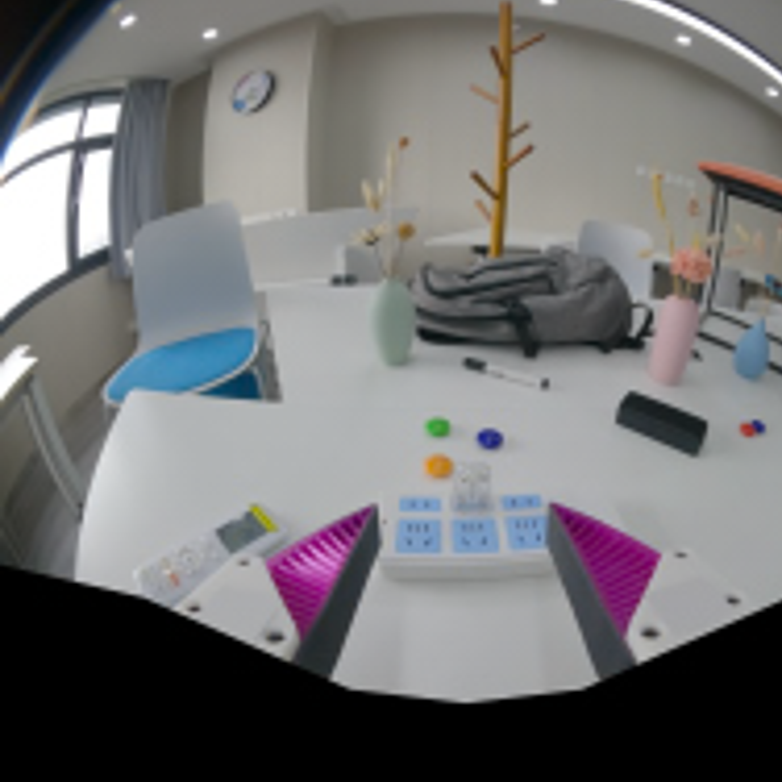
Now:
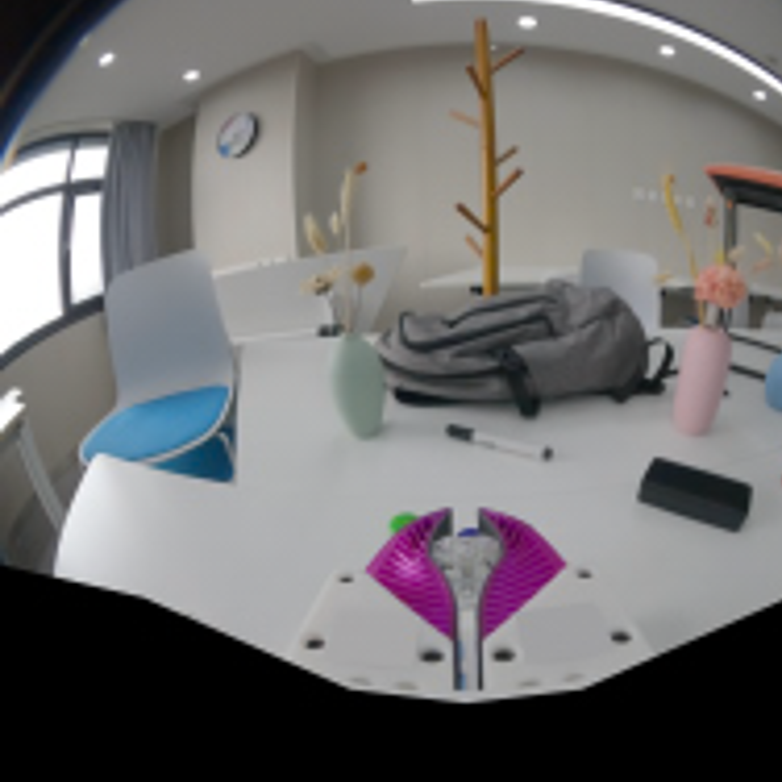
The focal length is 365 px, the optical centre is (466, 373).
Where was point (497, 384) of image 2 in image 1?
[506, 328]
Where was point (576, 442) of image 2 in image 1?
[568, 379]
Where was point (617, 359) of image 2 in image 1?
[605, 316]
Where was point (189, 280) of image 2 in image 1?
[218, 230]
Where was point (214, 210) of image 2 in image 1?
[226, 164]
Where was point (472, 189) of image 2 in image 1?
[485, 159]
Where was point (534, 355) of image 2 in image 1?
[537, 307]
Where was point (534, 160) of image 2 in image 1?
[546, 134]
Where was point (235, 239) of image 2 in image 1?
[246, 192]
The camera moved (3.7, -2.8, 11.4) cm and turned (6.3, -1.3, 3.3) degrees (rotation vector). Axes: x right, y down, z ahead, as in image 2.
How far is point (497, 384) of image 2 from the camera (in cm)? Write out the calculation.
Same point in image 1: (506, 328)
Lens distortion: small
Without the rotation = (506, 328) rotated by (-6.3, 1.3, -3.3) degrees = (513, 366)
Shift in y = 366 - 384 = -18 px
Pixels from centre = 366 - 373 = -7 px
Depth = (focal length × move down - pixels from centre × move ahead) / shift = (365 × (-2.8) - (-7) × 11.4) / (-18) = (-1022 - (-79.8)) / (-18) = -942.2 / (-18) = 52.3 cm
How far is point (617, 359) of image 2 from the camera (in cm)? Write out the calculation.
Same point in image 1: (605, 316)
Lens distortion: too large to triangulate
Depth ≈ 54.8 cm
